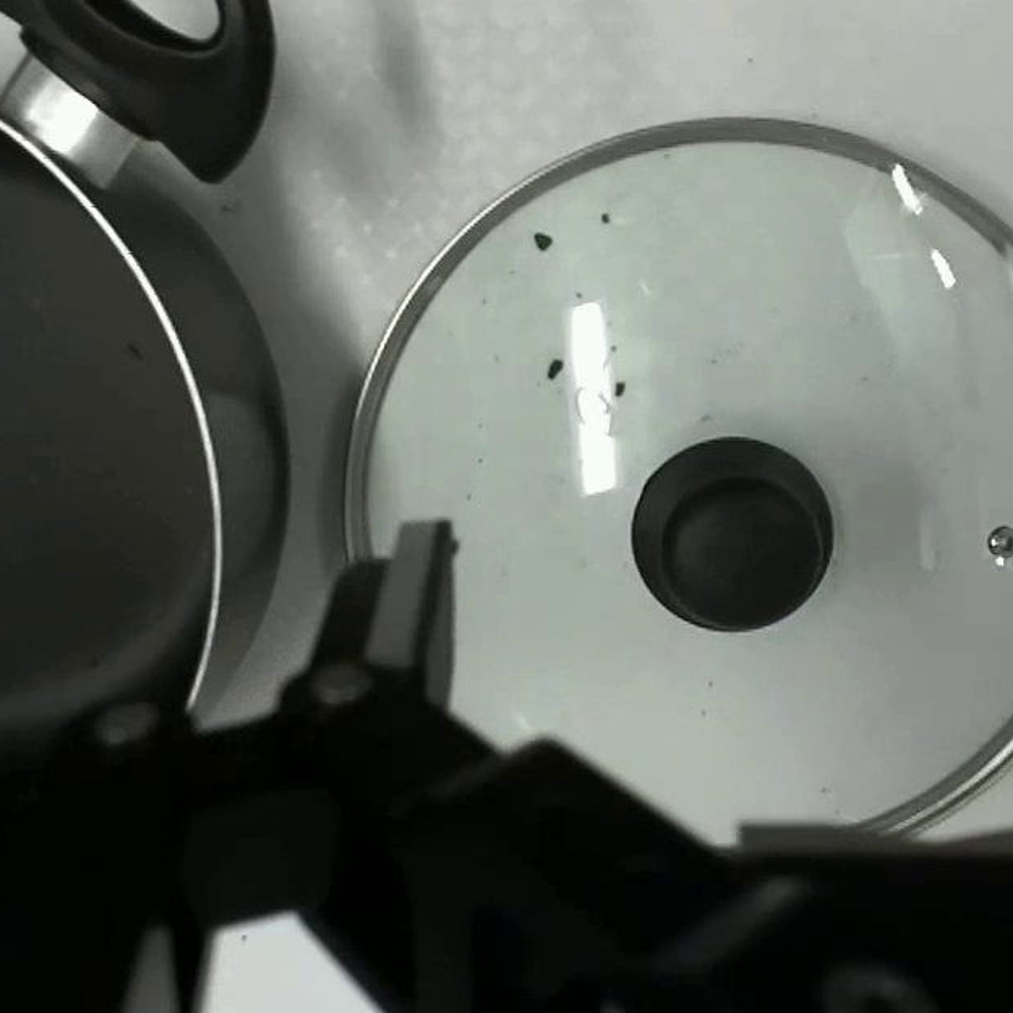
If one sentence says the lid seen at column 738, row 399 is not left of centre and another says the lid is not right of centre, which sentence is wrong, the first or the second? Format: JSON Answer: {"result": "the second"}
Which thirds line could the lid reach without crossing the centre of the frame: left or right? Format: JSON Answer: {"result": "right"}
